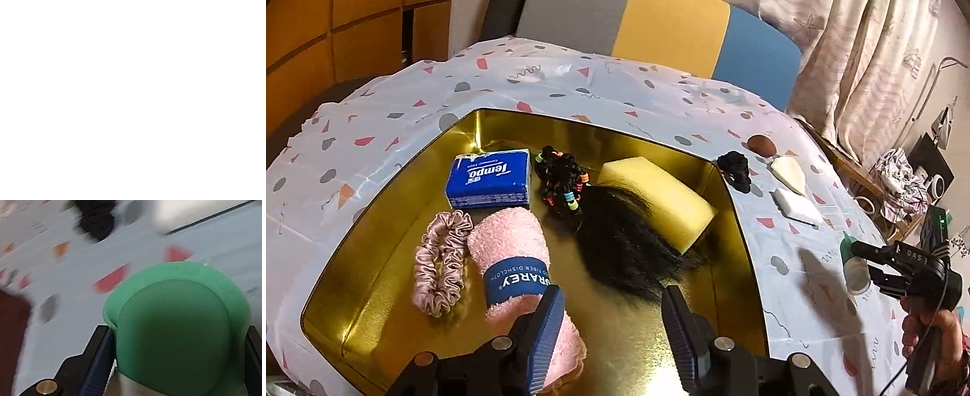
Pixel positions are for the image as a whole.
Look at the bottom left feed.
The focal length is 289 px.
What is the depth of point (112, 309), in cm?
12.0
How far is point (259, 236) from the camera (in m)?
0.193
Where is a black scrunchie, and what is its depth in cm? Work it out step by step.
Pixel: (93, 211)
Endpoints: (78, 218), (116, 206)
Apparent span = √((116 − 78)² + (218 − 206)²) = 40 px
Physical span ≈ 4.3 cm
Depth = focal length × physical span ÷ apparent span = 289 × 4.3 ÷ 40 = 31.1 cm
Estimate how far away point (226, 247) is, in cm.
20.4
